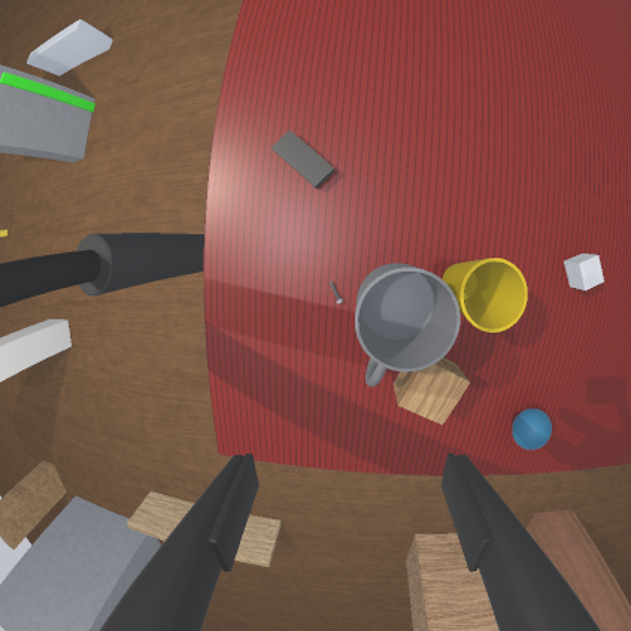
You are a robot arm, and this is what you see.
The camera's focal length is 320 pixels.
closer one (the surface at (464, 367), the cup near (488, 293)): the cup near (488, 293)
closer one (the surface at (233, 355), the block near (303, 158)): the block near (303, 158)
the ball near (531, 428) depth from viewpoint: 31.0 centimeters
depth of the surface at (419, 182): 32.4 centimeters
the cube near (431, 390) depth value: 31.0 centimeters
